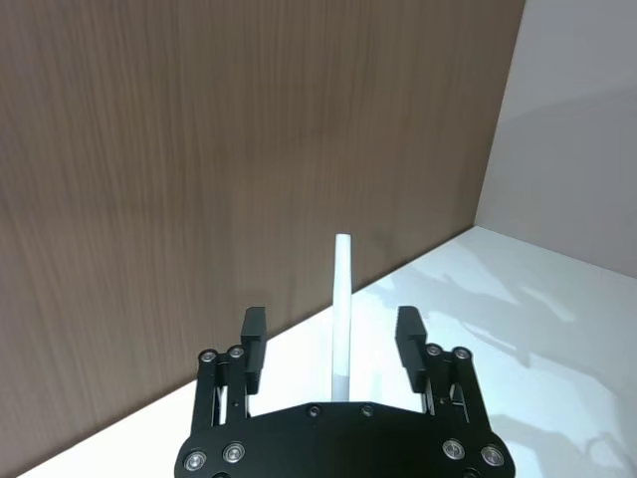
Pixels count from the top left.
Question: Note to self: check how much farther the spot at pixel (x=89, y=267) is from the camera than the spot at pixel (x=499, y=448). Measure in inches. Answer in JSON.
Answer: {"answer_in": 5.9}

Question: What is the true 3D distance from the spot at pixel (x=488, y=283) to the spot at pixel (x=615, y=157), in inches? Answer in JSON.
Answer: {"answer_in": 11.0}

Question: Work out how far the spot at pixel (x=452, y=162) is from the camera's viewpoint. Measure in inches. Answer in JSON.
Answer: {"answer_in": 23.4}

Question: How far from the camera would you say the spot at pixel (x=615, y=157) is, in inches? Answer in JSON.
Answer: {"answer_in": 23.2}

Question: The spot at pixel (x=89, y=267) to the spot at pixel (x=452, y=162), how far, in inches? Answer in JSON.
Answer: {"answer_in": 20.0}

